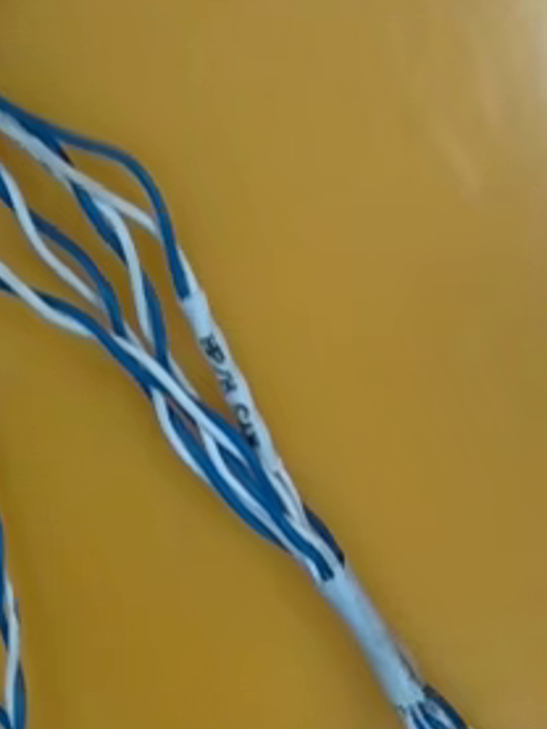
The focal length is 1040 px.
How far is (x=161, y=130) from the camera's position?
4.08 inches

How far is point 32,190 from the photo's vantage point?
0.102 m

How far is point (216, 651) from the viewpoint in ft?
0.374

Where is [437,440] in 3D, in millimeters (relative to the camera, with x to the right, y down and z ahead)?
(17, 8, 114)

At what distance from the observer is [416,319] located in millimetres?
111

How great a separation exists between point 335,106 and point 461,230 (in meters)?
0.018

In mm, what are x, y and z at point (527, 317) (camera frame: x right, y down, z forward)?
(26, -4, 113)

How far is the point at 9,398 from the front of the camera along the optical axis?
0.346ft

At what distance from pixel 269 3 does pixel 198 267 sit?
0.98 inches

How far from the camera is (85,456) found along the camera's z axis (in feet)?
0.353

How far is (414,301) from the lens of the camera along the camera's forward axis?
0.364 feet

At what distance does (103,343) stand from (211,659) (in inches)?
1.51

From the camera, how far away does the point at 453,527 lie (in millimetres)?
116

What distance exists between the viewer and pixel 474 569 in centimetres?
11.7

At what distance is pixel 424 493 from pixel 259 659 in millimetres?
26

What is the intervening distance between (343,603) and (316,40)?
5.6 cm

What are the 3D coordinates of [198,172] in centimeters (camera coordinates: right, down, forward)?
(-0.8, -1.8, 10.5)
